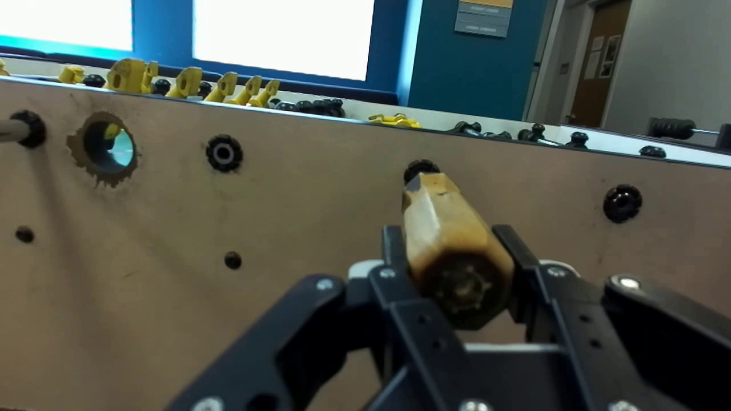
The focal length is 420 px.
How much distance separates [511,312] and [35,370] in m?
0.409

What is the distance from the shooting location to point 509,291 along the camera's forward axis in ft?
0.437

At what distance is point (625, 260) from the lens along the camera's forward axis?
0.320m

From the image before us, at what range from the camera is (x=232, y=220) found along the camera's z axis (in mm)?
322

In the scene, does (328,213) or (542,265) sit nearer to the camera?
(542,265)

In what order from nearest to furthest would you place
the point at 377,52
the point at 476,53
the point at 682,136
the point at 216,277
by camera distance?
the point at 216,277 → the point at 682,136 → the point at 476,53 → the point at 377,52

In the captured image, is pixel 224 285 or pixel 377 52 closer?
pixel 224 285

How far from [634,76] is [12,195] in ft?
14.144

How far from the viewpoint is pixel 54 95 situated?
304 millimetres

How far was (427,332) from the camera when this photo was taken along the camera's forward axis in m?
0.092

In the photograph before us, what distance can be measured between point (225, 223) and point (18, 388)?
0.242 m

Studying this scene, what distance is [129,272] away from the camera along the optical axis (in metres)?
0.333

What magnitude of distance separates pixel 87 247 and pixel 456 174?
289 mm

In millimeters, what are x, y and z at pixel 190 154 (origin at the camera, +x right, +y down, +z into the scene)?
(-132, -39, 310)

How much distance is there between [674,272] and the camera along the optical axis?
1.066 feet

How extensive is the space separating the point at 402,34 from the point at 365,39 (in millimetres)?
247

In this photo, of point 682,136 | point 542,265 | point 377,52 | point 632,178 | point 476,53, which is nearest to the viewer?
point 542,265

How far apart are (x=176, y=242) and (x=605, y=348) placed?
0.309m

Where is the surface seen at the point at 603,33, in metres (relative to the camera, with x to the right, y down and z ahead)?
(2.205, -1.633, 3.945)

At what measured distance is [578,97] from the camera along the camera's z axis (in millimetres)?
4139

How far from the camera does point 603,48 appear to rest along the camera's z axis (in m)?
3.902

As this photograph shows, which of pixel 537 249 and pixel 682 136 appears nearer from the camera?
pixel 537 249

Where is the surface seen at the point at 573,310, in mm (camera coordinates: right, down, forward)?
(49, 25, 100)
